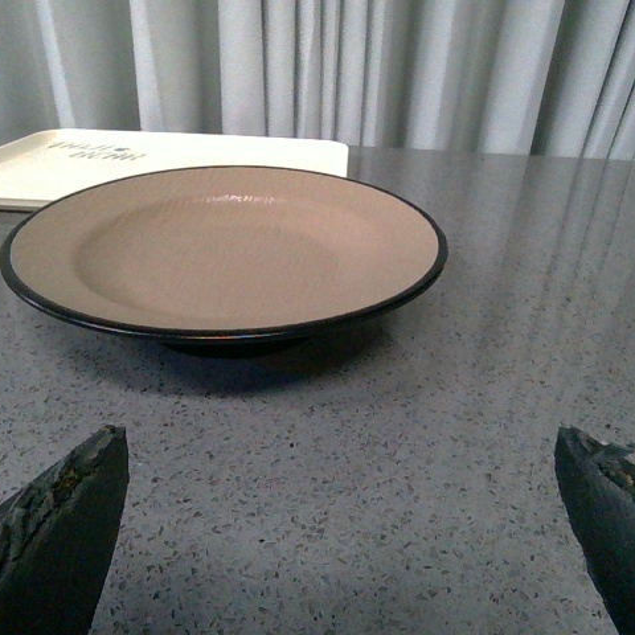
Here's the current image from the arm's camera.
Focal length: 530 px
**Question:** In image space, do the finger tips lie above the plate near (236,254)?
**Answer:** no

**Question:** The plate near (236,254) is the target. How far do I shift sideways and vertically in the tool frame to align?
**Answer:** left: 4.0 cm / down: 5.3 cm

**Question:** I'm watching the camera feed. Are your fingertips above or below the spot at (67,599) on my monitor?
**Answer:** above

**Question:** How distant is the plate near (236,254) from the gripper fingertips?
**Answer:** approx 23.0 cm

